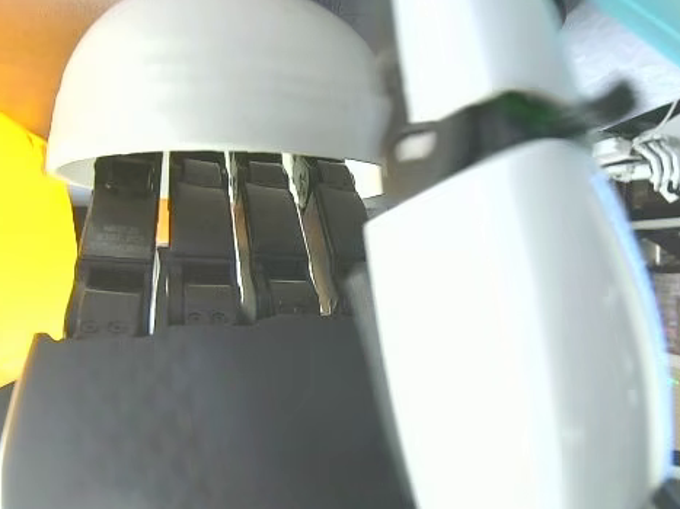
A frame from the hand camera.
depth of the point at (210, 93)
(in centimeters)
Answer: 11
Estimate depth: the point at (219, 85). (in centimeters)
Answer: 11
Which is at a greater distance from the camera, the point at (277, 127) or the point at (664, 287)?
Answer: point at (664, 287)
Could you estimate how far the point at (155, 79) is from the camera? (in centimeters)
Answer: 11
Estimate how far the point at (277, 127) lies from the point at (127, 144) in the physical scene. (in centimeters)
Answer: 3
20 centimeters: is the point at (127, 144) farther than that from the camera? Reply YES or NO.
Answer: NO
